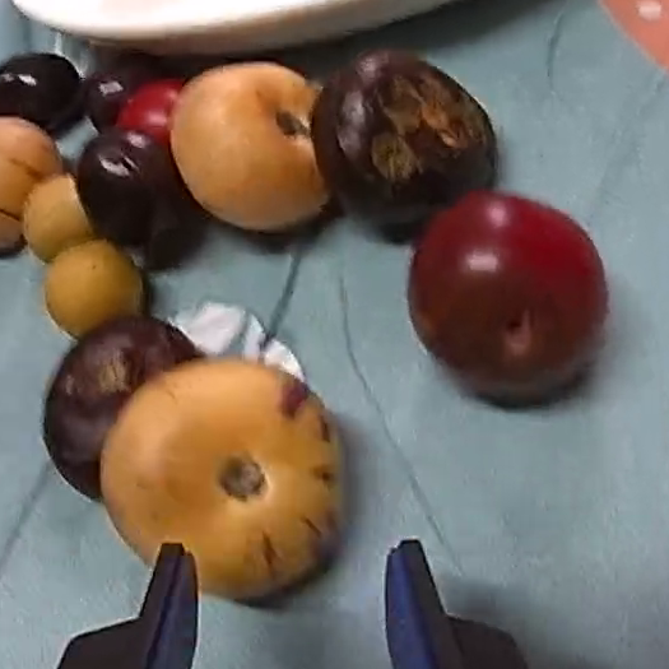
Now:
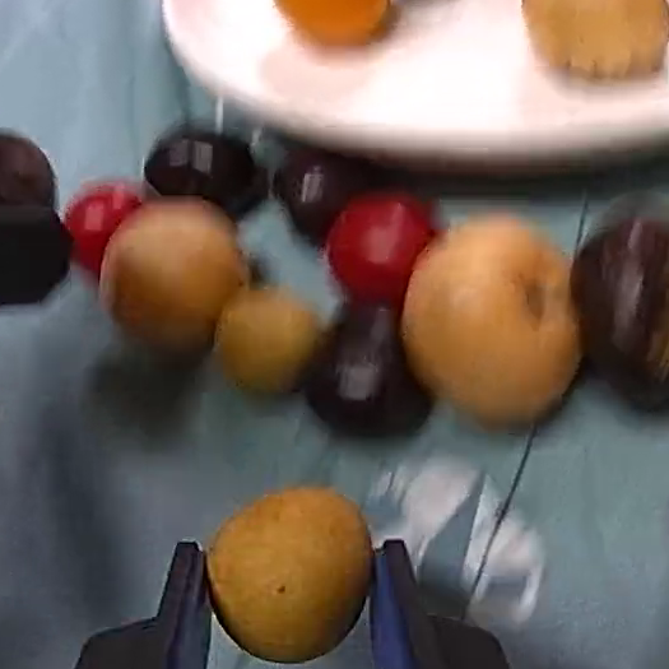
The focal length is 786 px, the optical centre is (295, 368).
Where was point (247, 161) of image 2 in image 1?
[71, 82]
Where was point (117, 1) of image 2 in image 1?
out of view
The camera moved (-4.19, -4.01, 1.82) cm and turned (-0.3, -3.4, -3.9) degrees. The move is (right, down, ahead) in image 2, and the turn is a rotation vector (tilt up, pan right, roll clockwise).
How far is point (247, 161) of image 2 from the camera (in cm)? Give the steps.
Same point in image 1: (71, 82)
Lens distortion: too large to triangulate
Depth by eye ~ 22.8 cm
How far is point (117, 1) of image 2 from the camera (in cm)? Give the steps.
Same point in image 1: out of view, so can't triangulate
Depth by eye ~ 32.8 cm
